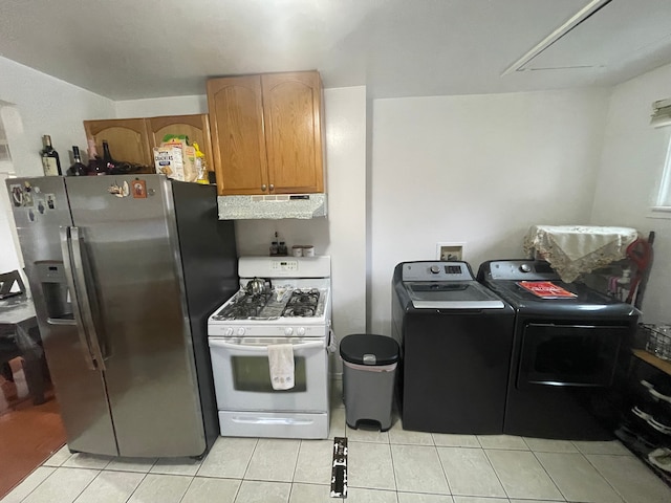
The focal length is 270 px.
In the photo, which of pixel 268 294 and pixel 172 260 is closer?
pixel 172 260

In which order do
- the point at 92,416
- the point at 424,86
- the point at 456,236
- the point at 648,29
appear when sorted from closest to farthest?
the point at 648,29 < the point at 92,416 < the point at 424,86 < the point at 456,236

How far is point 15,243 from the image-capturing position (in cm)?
194

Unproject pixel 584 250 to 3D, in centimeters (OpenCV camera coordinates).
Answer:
(171, 0, 182)

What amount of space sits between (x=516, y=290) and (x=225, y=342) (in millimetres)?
1963

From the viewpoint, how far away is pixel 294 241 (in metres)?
2.25

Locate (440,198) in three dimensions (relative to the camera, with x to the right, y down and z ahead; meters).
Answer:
(0.92, -0.46, 2.33)

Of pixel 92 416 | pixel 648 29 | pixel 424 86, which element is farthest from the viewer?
pixel 424 86

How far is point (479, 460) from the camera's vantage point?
1638 millimetres

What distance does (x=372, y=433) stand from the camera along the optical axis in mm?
1850

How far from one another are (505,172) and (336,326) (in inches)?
77.2

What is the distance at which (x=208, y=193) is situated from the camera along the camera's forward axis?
1.75 metres

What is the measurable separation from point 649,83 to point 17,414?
5.11m

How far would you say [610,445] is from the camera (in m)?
1.70

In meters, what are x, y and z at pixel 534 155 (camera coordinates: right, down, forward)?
(1.66, -0.80, 2.22)

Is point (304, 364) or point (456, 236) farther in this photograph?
point (456, 236)

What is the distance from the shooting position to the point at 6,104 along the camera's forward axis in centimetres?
154

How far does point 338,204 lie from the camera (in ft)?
7.01

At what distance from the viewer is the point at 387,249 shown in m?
2.43

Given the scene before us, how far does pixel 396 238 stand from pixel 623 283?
1601 millimetres

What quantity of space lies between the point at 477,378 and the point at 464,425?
1.22ft

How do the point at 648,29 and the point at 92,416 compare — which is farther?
the point at 92,416

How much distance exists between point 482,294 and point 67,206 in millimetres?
2482
